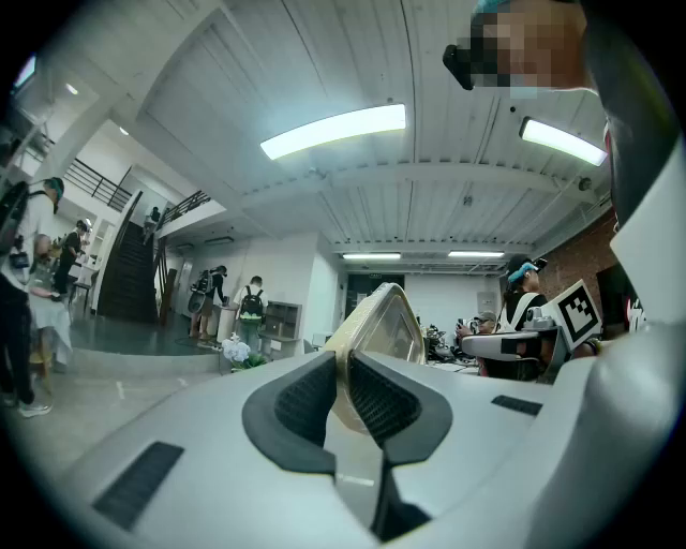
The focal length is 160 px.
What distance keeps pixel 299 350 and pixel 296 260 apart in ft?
6.268

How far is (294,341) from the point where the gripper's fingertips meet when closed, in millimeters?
3215

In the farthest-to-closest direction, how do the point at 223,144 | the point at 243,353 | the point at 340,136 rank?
the point at 223,144, the point at 340,136, the point at 243,353

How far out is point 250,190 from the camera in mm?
2435

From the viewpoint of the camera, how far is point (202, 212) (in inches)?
117.70

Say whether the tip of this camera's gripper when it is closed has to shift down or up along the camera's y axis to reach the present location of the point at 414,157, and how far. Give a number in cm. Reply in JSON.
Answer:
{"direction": "up", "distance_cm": 152.4}

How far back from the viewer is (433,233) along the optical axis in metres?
3.402

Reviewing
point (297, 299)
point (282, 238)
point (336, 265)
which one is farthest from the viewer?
point (336, 265)

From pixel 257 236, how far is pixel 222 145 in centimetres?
284.0

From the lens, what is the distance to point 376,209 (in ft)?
9.348

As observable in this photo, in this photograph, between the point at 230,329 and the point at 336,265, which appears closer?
the point at 230,329

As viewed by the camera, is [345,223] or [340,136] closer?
[340,136]

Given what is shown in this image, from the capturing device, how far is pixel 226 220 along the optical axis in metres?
3.424

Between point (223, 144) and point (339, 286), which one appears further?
point (339, 286)

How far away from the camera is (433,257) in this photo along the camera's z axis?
4543 mm

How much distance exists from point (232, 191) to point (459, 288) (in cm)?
702.5

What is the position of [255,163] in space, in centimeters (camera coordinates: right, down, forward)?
(-126.0, -158.4, 190.2)

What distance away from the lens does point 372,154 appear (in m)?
1.751

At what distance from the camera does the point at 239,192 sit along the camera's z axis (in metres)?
2.473

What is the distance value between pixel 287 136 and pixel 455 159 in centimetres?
198.0

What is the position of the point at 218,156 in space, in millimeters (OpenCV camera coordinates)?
(-1802, -1696, 1678)

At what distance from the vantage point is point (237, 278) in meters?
3.939

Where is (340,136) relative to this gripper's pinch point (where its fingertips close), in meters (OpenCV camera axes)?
(-0.034, -1.218, 1.028)

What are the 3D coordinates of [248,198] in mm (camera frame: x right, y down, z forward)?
(-1698, -1335, 2505)

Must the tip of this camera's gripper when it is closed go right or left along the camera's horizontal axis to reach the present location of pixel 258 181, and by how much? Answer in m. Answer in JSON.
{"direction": "left", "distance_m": 1.380}

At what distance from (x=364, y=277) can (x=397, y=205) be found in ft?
11.736

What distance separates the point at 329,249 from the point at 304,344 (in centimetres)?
260.3
